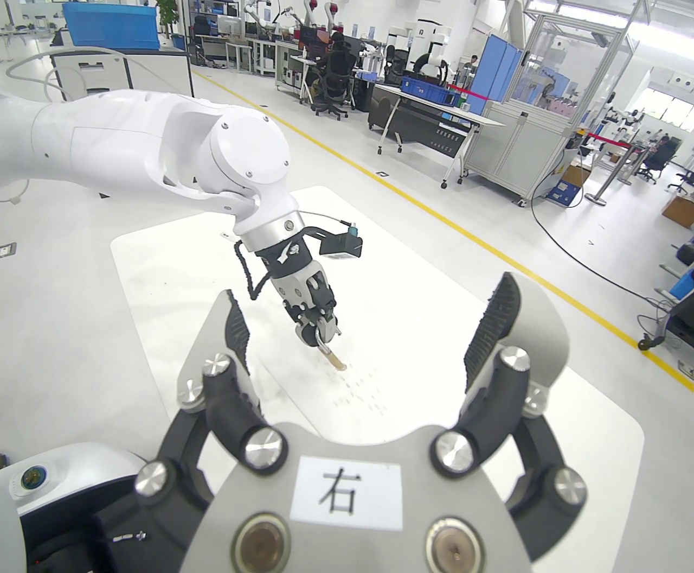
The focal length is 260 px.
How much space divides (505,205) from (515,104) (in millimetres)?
1117

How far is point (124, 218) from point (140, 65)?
0.959 meters

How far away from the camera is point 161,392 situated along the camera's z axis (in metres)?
0.364

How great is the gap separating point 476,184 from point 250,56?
5540 millimetres

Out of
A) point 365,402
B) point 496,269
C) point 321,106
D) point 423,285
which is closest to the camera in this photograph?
point 365,402

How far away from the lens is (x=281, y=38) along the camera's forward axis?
4996 millimetres

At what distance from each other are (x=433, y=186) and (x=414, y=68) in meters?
2.580

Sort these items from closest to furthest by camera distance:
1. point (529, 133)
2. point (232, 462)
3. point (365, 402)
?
1. point (232, 462)
2. point (365, 402)
3. point (529, 133)

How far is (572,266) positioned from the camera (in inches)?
84.68

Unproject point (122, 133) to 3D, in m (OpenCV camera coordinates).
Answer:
(-0.189, -0.119, 0.198)

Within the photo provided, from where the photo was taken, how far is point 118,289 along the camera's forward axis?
127.4 cm

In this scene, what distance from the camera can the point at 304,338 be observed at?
346 millimetres

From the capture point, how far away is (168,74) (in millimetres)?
1568

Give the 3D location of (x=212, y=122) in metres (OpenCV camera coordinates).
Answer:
(-0.126, -0.140, 0.228)

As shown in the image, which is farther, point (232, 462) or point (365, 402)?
point (365, 402)

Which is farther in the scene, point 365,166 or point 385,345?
point 365,166

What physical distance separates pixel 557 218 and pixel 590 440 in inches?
129.20

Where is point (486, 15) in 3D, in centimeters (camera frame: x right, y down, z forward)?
(289.4, -556.2, 506.7)

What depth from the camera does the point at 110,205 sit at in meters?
1.750

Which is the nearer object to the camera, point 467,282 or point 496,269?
point 467,282

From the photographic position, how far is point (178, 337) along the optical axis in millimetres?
426

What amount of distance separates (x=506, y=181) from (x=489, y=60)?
4.472 meters

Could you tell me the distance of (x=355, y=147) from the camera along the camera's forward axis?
11.671 feet
